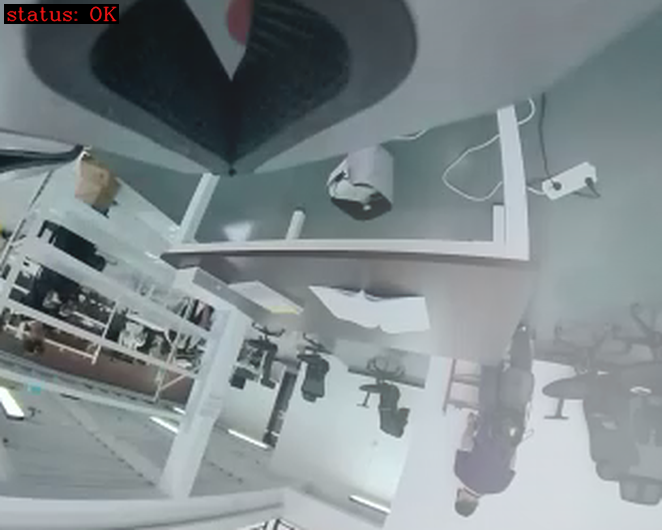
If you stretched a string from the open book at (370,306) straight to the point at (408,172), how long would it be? about 0.84 metres
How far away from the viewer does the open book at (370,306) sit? about 1.05 metres
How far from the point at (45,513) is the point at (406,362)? about 4.89 metres
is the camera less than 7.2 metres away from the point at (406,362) yes
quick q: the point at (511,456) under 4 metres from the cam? yes
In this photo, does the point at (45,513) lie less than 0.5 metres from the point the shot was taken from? no
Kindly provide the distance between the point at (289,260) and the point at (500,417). about 2.28 metres
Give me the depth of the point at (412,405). about 5.68 metres
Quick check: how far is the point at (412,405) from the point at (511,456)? about 3.67 metres
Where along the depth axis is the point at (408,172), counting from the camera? about 1.61 metres
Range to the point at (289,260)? about 0.95 metres
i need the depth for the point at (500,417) about 2.28 metres
